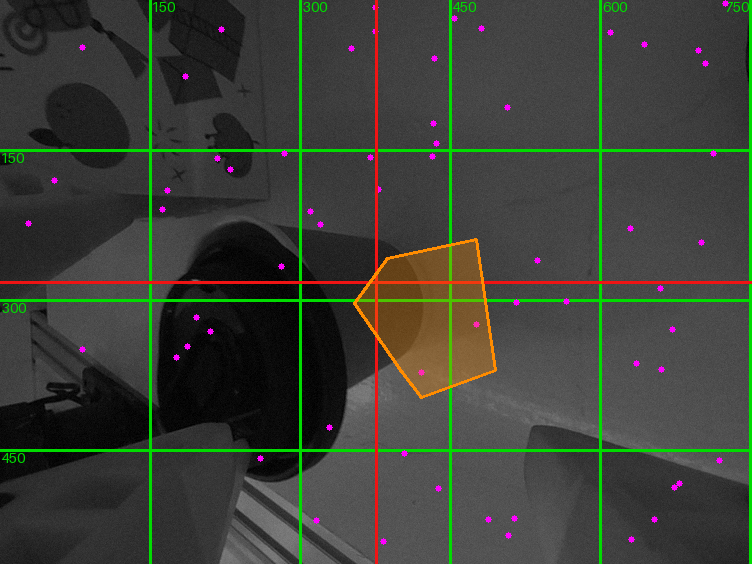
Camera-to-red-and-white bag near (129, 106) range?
23.1 cm.
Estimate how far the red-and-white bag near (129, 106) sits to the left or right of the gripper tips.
Left by 12.6 cm.
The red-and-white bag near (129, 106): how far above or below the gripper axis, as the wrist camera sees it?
Up by 4.8 cm.
